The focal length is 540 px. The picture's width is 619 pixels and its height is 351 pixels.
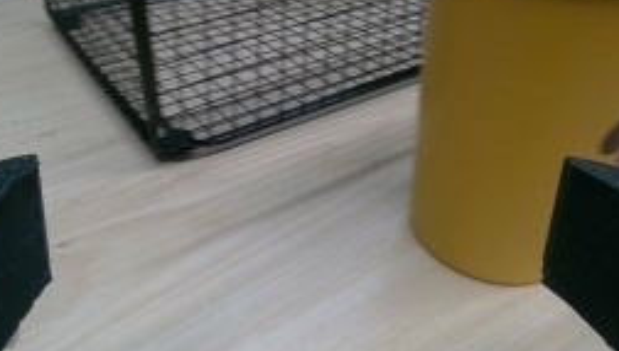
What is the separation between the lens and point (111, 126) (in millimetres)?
266

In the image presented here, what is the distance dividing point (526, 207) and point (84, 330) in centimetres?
14.6

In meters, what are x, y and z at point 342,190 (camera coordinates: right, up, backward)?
(0.014, -0.006, -0.237)

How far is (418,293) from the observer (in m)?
0.194

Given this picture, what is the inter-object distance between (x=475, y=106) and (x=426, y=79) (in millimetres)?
23

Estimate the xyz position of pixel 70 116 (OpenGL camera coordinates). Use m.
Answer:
(-0.128, 0.031, -0.270)

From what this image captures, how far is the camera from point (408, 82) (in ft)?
1.038

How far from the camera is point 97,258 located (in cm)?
19.5

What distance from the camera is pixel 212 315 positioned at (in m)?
0.180

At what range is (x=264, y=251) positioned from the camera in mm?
204

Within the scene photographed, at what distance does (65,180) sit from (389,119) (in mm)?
165

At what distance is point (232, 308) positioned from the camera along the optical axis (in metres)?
0.183

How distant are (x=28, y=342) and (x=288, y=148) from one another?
0.461 ft

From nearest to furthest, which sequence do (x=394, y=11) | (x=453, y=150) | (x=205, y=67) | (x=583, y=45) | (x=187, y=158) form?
(x=583, y=45) < (x=453, y=150) < (x=187, y=158) < (x=205, y=67) < (x=394, y=11)

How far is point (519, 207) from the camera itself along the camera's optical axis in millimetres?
174

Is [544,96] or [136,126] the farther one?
[136,126]

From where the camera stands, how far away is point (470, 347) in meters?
0.178

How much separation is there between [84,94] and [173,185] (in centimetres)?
10.2

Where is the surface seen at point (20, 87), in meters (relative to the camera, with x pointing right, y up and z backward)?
(-0.169, 0.051, -0.292)

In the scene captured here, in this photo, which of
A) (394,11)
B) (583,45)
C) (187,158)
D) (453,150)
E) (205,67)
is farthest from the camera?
(394,11)

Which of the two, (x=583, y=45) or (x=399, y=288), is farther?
(x=399, y=288)

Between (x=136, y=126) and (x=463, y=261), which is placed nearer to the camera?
(x=463, y=261)

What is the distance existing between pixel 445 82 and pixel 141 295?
0.123 meters
